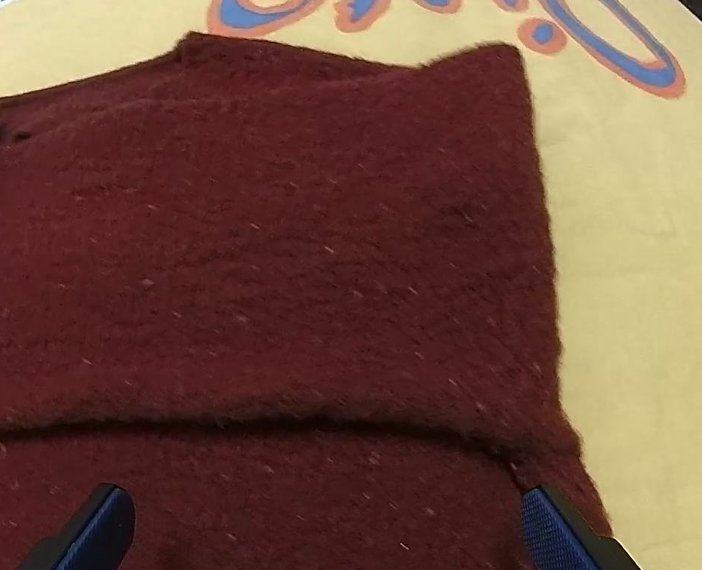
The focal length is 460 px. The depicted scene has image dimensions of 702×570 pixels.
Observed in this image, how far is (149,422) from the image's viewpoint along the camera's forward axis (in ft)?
0.454

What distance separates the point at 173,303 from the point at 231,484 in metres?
0.063

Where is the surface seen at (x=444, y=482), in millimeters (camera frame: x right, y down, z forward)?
(29, 60, 132)

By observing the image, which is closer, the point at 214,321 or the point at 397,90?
the point at 214,321

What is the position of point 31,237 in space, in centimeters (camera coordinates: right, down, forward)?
(-13.4, -2.5, 16.3)

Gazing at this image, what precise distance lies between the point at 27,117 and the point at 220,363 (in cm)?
20.1

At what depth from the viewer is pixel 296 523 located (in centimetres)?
12.5

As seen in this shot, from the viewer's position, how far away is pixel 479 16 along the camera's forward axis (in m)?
0.260

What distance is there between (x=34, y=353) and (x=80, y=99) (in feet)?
0.494

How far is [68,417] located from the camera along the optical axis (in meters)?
0.132

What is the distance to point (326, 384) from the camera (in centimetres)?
13.2

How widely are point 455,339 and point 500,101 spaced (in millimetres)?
100

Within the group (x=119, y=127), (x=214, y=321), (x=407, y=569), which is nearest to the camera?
(x=407, y=569)

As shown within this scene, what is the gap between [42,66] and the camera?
0.245 meters

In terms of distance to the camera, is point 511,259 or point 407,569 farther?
point 511,259

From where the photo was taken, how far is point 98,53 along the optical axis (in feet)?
0.801

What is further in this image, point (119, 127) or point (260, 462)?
point (119, 127)

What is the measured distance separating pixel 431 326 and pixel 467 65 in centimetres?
11.6

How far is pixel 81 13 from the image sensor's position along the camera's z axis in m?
0.284

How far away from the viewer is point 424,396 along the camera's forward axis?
0.130m

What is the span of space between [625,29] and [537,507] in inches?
14.82

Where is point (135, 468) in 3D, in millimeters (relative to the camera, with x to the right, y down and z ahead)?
(-70, 58, 131)

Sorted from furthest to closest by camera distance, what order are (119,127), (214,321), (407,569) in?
1. (119,127)
2. (214,321)
3. (407,569)
